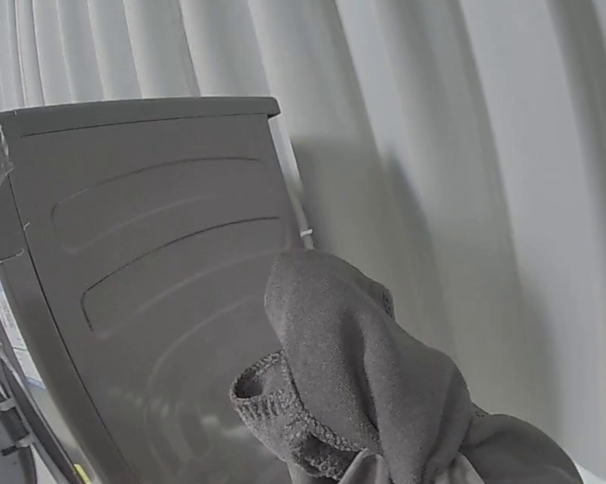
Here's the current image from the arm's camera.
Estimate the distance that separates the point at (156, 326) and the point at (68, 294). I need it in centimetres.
Around 9.7 cm.

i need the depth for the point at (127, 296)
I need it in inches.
Around 15.6 in.

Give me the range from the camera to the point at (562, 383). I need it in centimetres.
Around 60.5 cm.

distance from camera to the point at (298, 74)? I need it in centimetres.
Around 70.6 cm.

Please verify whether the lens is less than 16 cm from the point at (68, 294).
Nope.

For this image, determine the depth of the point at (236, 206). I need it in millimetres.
Around 524 mm.

